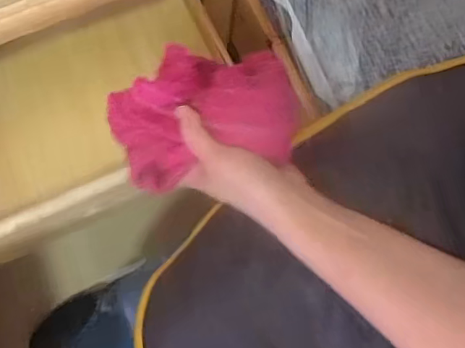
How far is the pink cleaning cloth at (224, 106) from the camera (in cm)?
39.8
